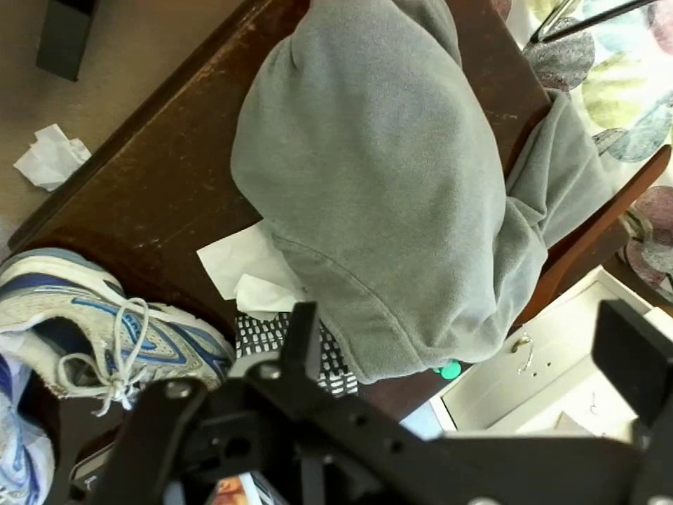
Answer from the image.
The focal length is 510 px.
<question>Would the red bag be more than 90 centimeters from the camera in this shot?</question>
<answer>red bag not found</answer>
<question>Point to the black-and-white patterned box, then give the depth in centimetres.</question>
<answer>(x=261, y=334), 57.9 centimeters</answer>
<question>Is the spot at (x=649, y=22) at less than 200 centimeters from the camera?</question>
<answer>yes</answer>
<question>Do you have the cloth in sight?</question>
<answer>yes</answer>
